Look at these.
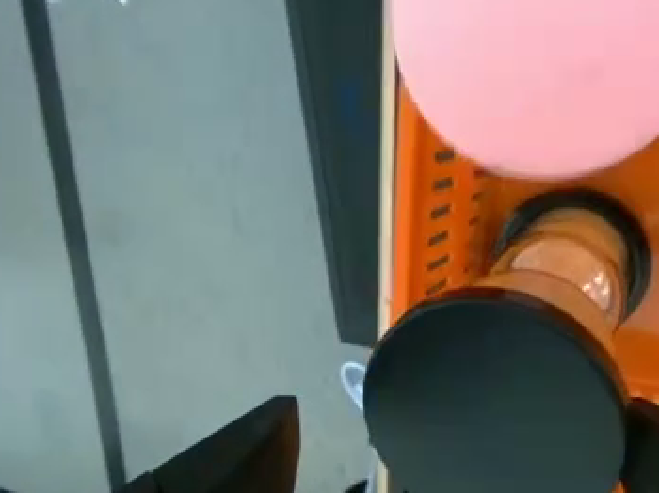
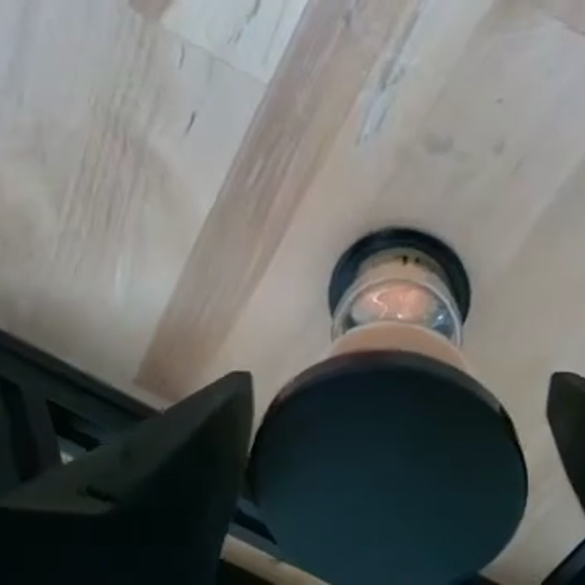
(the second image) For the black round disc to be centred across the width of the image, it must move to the left.
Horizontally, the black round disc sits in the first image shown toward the right.
